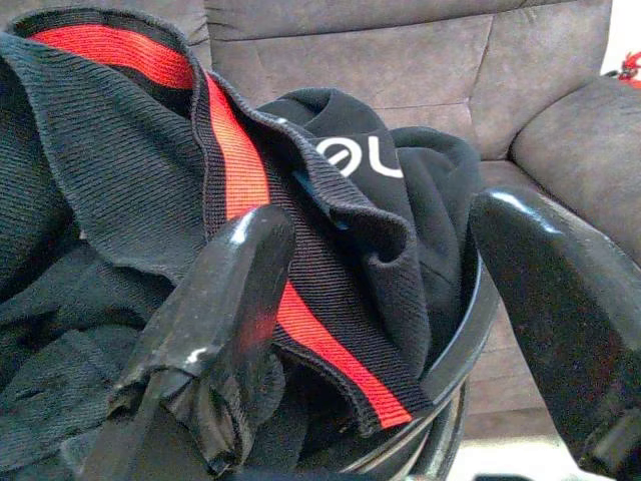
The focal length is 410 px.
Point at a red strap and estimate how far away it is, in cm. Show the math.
Position in the image: (107, 45)
Endpoints: (110, 64), (122, 29)
Apparent size = √((122 − 110)² + (64 − 29)²) = 37 px
Actual size ≈ 1.1 cm
Distance from the camera = focal length × actual size / apparent size = 410 × 1.1 / 37 = 12.2 cm
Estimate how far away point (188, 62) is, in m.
0.132
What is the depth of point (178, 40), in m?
0.130
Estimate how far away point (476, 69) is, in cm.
86.8
